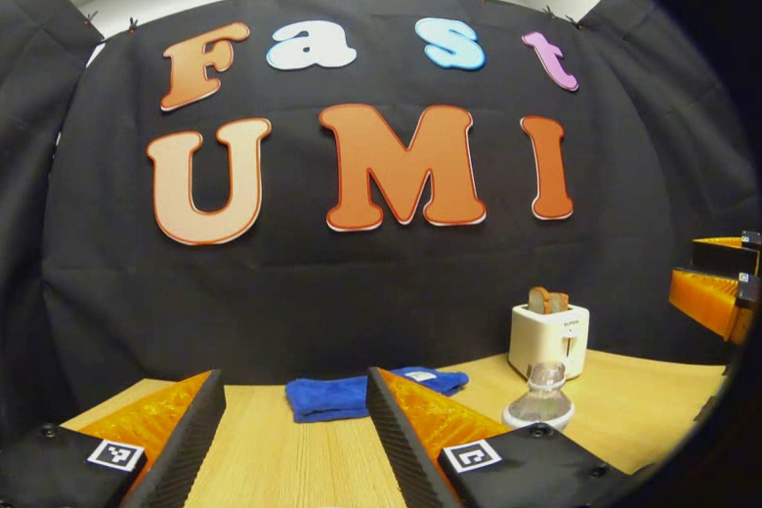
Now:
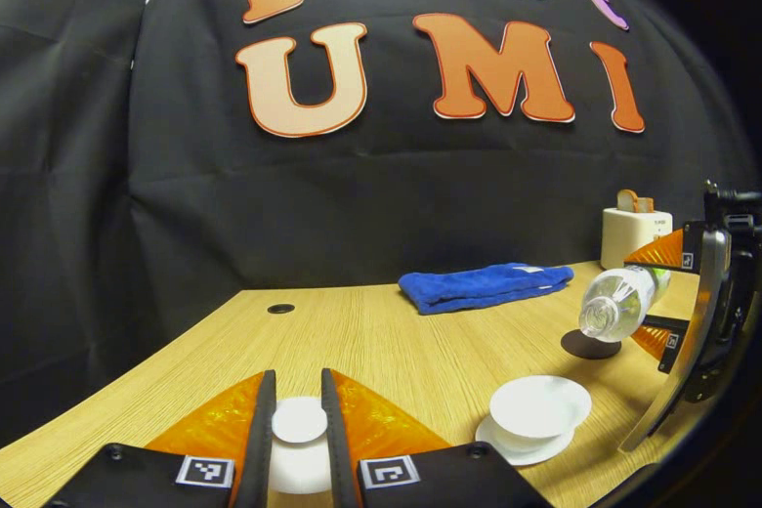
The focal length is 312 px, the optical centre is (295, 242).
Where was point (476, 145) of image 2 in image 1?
[372, 254]
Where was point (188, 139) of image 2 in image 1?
[96, 231]
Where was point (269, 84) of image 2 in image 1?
[172, 184]
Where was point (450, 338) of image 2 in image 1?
[312, 449]
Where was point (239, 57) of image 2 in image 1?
[150, 149]
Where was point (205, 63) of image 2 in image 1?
[122, 151]
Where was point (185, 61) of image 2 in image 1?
[104, 148]
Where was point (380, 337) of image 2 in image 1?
[245, 445]
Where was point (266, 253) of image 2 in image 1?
[161, 348]
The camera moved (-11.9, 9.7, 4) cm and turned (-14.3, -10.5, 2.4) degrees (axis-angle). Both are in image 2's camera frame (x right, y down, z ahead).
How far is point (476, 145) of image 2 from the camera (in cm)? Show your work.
In image 1: (372, 254)
Lens distortion: too large to triangulate
Estimated depth ~ 57.0 cm
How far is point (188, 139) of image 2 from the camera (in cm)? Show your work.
In image 1: (96, 231)
Lens distortion: too large to triangulate
Estimated depth ~ 70.9 cm
